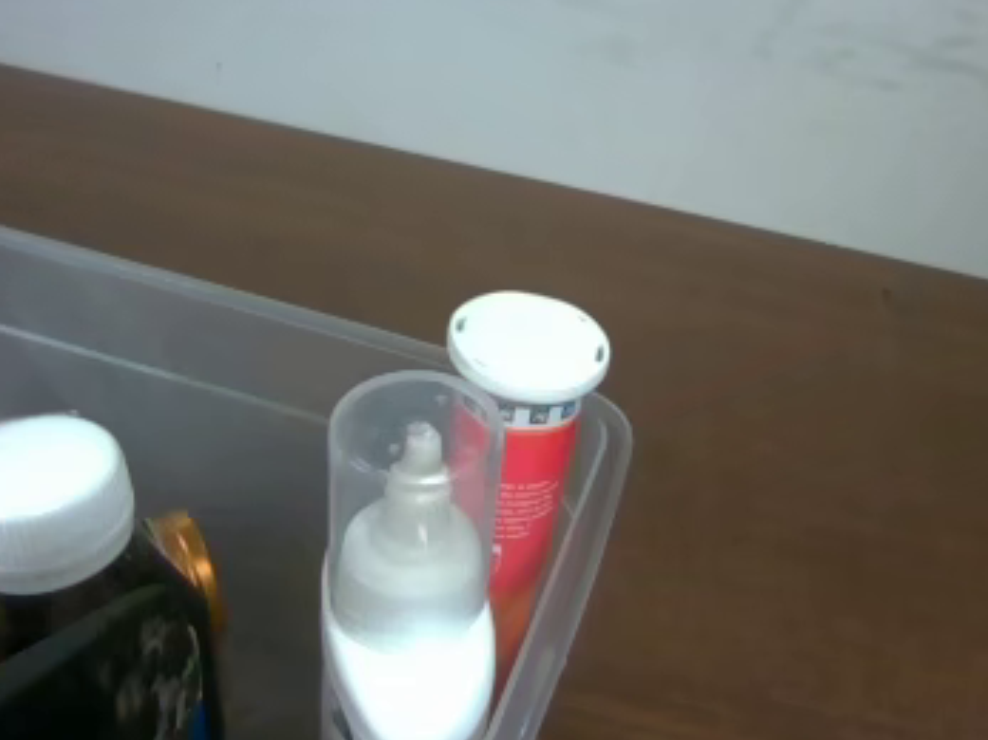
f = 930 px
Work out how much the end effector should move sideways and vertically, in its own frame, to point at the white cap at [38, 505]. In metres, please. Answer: Left by 0.111 metres, down by 0.034 metres
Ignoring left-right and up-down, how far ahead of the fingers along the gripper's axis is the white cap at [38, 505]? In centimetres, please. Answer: 6.6 centimetres
